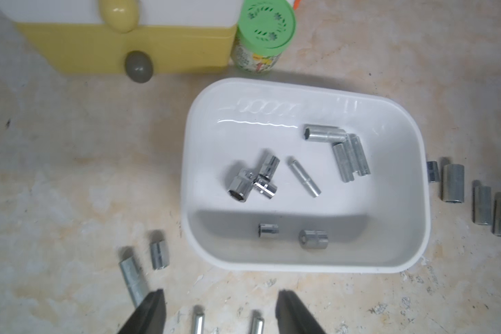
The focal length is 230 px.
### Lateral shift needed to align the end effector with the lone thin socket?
About 3.7 inches to the right, I think.

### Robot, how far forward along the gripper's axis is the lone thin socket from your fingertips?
Still 7.0 inches.

